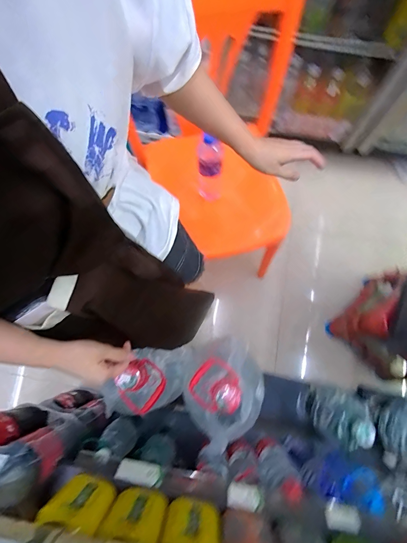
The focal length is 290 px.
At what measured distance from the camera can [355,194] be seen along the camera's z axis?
1.312 metres

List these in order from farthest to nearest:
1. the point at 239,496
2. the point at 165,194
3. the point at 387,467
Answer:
the point at 387,467 > the point at 239,496 > the point at 165,194

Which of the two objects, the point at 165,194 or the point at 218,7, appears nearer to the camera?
the point at 165,194

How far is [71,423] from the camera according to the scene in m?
0.719

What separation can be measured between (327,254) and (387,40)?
0.716m

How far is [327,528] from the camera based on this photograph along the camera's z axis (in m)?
0.556

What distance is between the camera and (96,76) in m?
0.213

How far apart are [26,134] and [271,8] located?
626 mm

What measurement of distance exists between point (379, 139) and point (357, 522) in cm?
125.3

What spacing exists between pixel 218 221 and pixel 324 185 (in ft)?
2.663

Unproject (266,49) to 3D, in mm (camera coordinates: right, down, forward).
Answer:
(209, -742, 961)

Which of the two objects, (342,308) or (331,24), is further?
(342,308)

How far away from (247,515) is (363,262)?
3.226 ft

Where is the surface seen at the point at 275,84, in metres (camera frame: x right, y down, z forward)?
(0.179, -0.467, 0.719)

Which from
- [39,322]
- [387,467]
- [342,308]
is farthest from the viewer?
[342,308]

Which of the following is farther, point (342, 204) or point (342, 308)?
point (342, 204)

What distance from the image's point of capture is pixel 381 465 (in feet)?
2.883

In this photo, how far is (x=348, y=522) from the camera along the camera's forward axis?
56.7cm

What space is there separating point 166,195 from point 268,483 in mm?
667

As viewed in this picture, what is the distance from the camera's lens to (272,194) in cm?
78.8

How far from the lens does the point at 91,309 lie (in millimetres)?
375

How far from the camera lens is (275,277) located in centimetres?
122.4

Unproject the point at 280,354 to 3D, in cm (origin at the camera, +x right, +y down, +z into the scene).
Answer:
(29.7, 31.8, 110.3)
